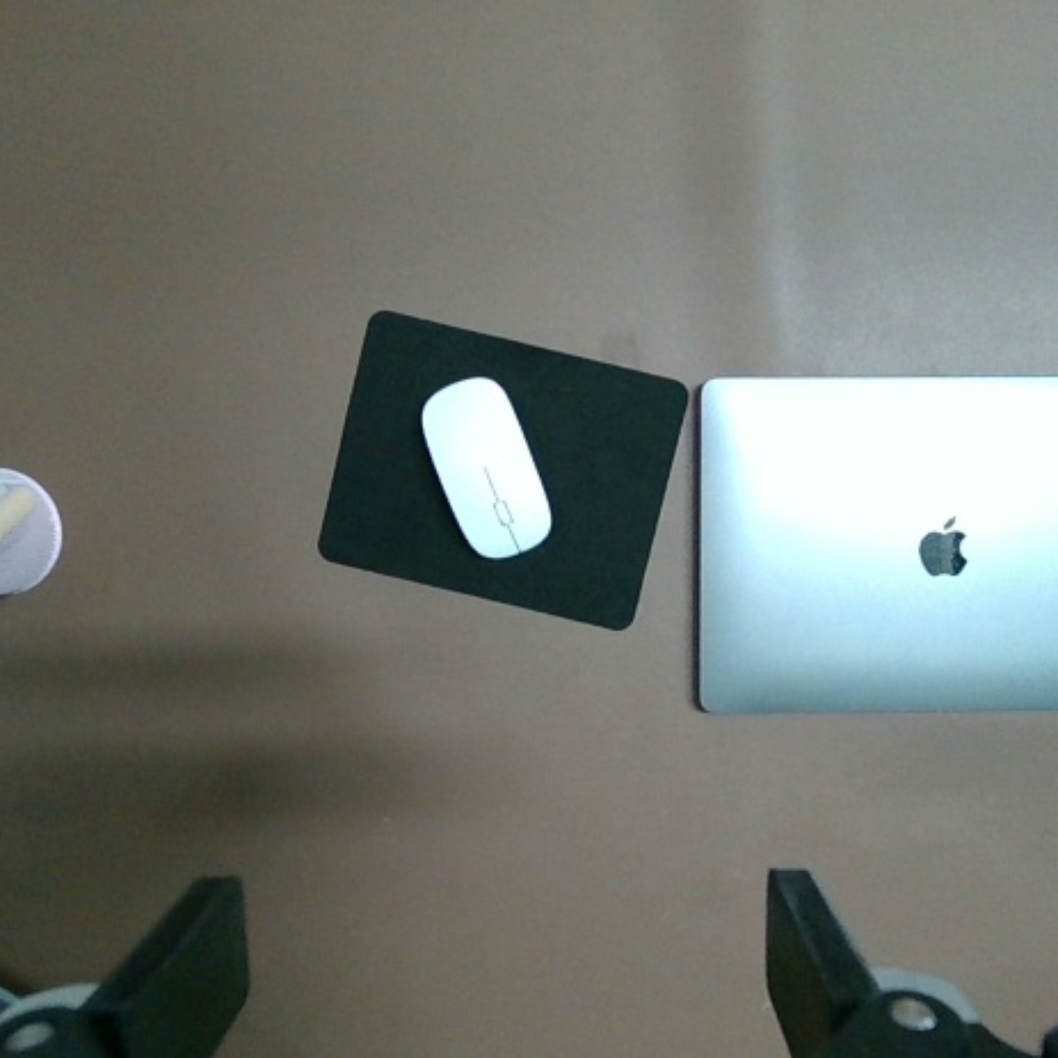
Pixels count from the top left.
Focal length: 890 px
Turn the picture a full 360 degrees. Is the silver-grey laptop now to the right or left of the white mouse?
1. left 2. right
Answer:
2
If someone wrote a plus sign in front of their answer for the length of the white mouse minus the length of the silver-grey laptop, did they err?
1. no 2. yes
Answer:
2
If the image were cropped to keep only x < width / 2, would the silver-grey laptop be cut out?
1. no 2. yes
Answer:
2
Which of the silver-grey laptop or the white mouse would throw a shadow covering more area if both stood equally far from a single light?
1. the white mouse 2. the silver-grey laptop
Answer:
2
